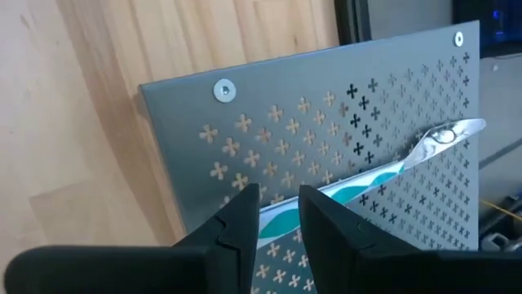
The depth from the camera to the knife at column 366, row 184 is 14.2 centimeters.
